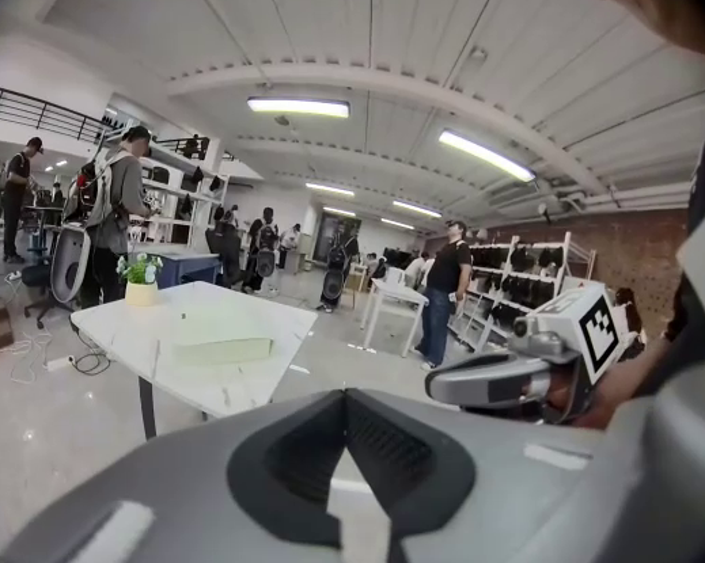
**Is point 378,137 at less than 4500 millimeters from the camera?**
Yes

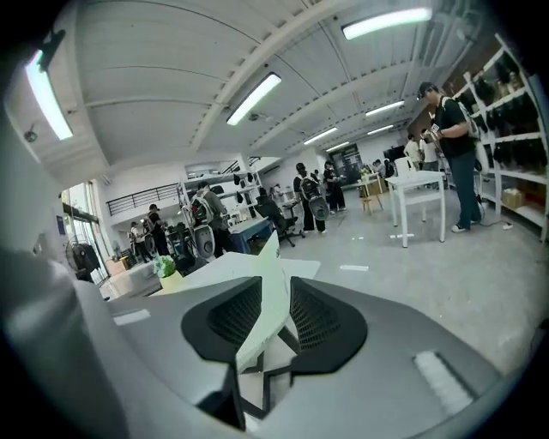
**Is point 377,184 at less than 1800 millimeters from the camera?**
No

